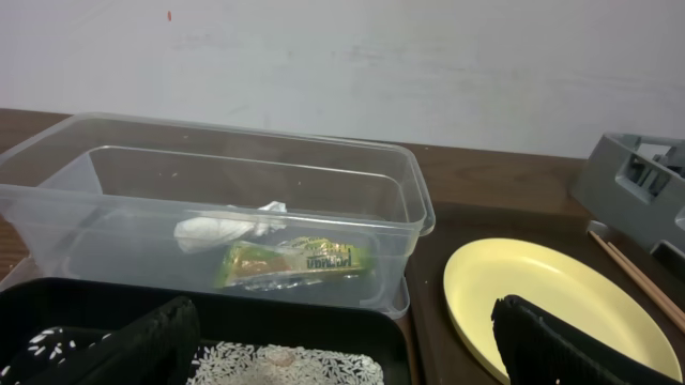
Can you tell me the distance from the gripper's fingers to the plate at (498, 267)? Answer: 31.1 centimetres
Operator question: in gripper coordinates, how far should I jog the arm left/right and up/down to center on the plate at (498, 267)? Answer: 15.9 centimetres to the right and 15.6 centimetres down
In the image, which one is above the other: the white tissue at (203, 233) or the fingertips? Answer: the white tissue at (203, 233)
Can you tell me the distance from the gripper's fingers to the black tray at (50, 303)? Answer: 25.3 centimetres
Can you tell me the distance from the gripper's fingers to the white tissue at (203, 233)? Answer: 18.5 centimetres
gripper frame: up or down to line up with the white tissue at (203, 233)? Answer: down
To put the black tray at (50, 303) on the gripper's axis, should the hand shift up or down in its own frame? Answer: down
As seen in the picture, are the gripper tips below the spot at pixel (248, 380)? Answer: no
